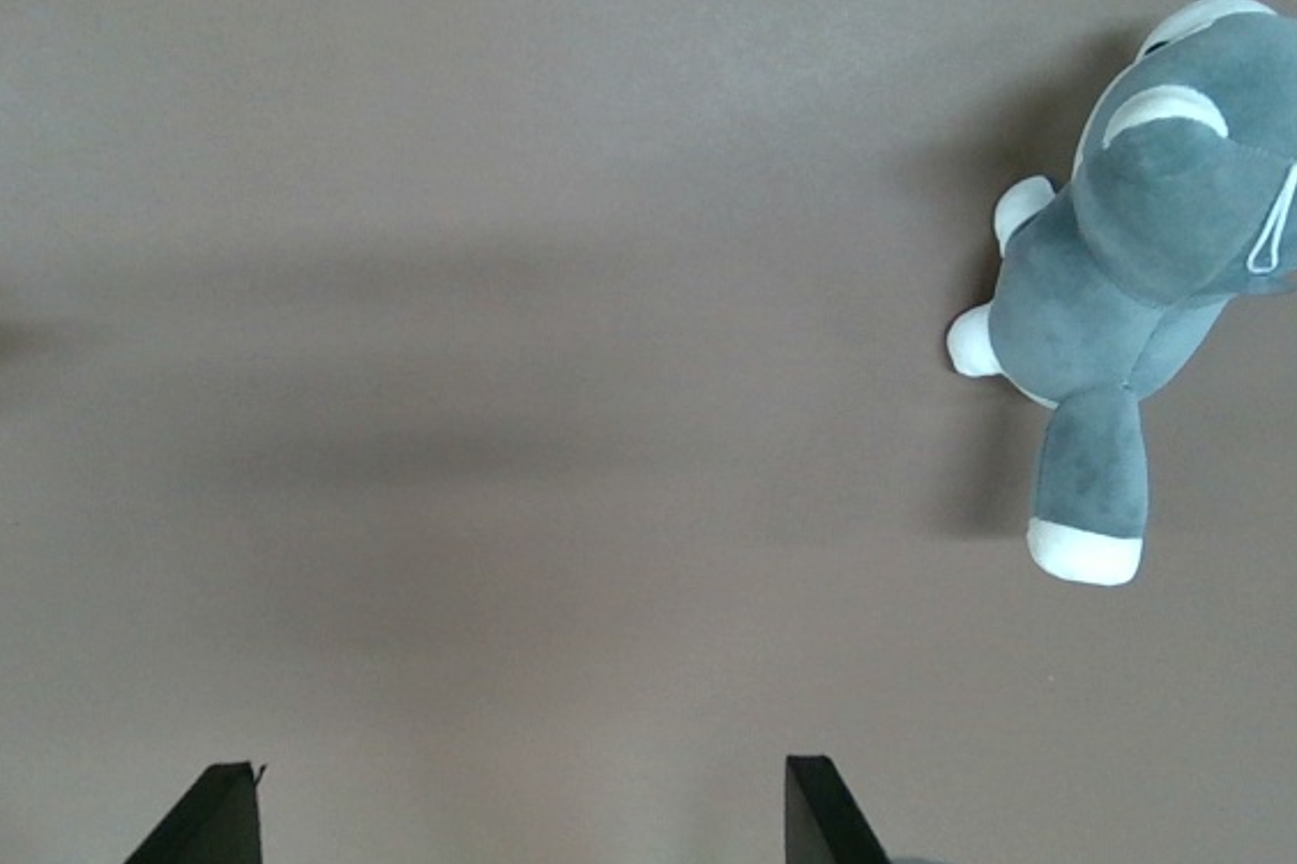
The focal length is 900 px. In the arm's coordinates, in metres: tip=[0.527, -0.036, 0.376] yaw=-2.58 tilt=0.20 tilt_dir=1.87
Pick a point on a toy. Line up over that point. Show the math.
Toy: at (1182, 213)
Spot straight below the gripper: (590, 348)
Offset right in the picture ≈ 0.246 m
Offset up in the picture ≈ 0.084 m
Picture right, in the arm's axes = (cos(yaw), sin(yaw)) = (cos(-2.58), sin(-2.58)) = (-0.846, -0.533)
Picture up, in the arm's axes = (-sin(yaw), cos(yaw)) = (0.533, -0.846)
Move = offset right × picture right + offset up × picture up = 0.246 × (-0.846, -0.533) + 0.084 × (0.533, -0.846) = (-0.163, -0.202) m
New position = tip + move = (0.527, -0.036) + (-0.163, -0.202) = (0.364, -0.238) m
Distance to move = √((-0.163)² + (-0.202)²) = 0.260 m
Lined up already (within 0.02 m)? 0.260 ≥ 0.02, so no
